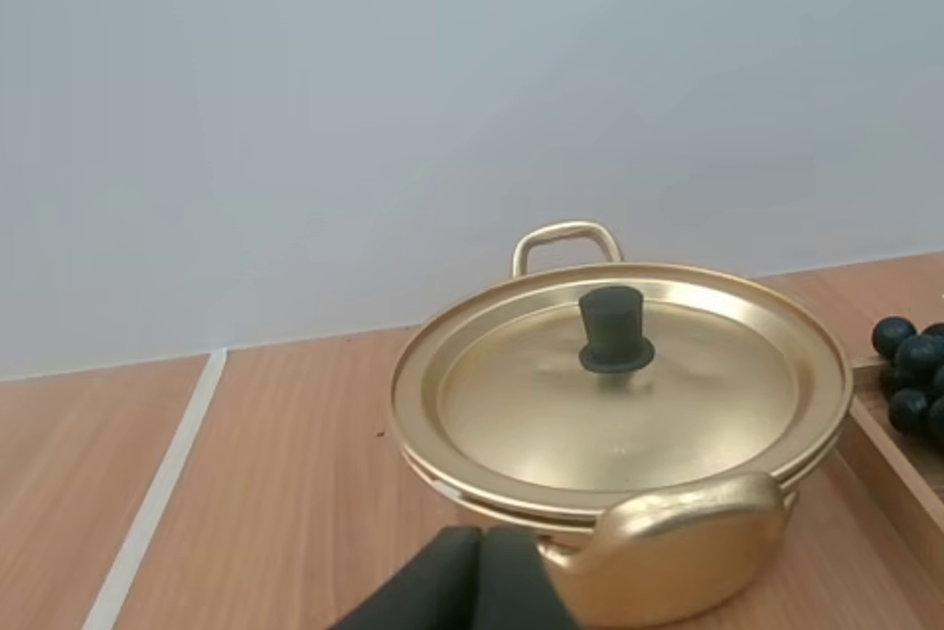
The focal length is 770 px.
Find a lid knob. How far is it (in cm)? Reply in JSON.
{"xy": [617, 330], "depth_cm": 27.2}
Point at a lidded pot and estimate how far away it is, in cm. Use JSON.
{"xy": [603, 415], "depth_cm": 26.0}
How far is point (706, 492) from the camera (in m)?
0.196
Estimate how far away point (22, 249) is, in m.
0.429
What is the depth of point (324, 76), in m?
0.405
